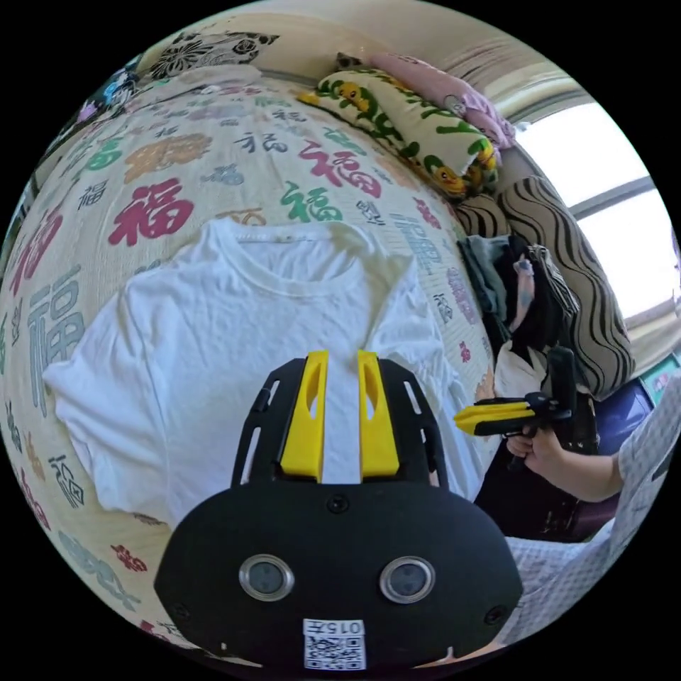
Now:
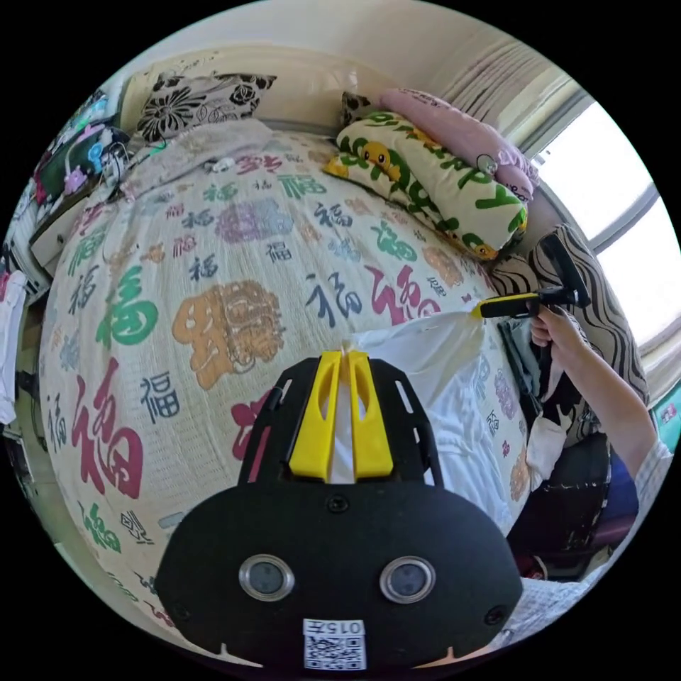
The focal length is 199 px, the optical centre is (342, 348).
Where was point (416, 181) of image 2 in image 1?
[382, 113]
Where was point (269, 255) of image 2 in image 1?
[220, 124]
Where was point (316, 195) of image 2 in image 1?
[281, 107]
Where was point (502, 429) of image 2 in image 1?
[458, 325]
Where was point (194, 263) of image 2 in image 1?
[162, 131]
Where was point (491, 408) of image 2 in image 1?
[440, 290]
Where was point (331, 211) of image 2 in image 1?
[289, 114]
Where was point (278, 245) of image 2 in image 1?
[230, 121]
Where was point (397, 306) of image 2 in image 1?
[327, 164]
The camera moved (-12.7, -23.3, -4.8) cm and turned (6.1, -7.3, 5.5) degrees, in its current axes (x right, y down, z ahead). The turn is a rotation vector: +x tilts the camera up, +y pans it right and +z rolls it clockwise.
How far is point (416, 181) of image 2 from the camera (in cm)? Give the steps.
In image 1: (382, 113)
Lens distortion: too large to triangulate
Depth ≈ 49.7 cm
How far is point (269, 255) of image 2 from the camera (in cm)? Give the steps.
In image 1: (220, 124)
Lens distortion: too large to triangulate
Depth ≈ 30.8 cm
